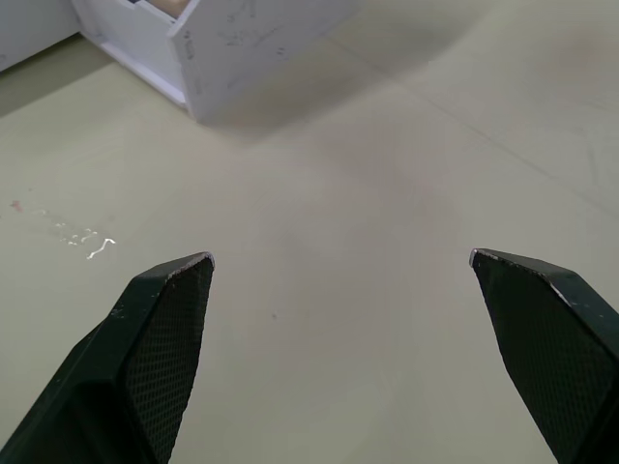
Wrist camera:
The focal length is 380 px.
range the point at (x=119, y=61) to the point at (x=269, y=24) (centimetres): 11.3
depth offset the point at (x=269, y=24) relative to the point at (x=60, y=246) (centimetres): 5.1
depth to the point at (x=86, y=83) (centimetres): 27.1
measured depth of the point at (x=119, y=61) (centimetres): 27.3
